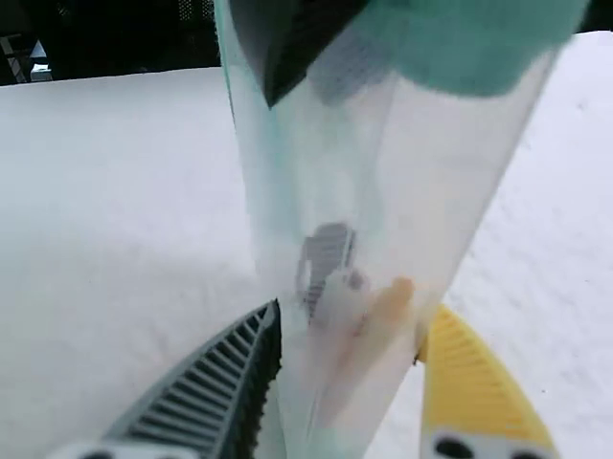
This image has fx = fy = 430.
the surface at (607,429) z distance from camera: 0.238 m
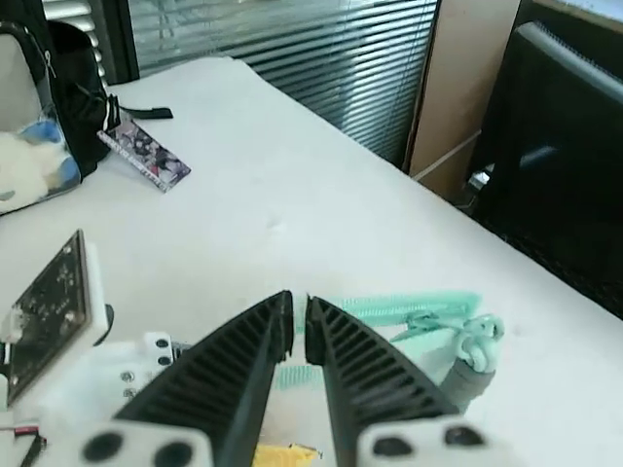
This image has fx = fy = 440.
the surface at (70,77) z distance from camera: 0.446 m
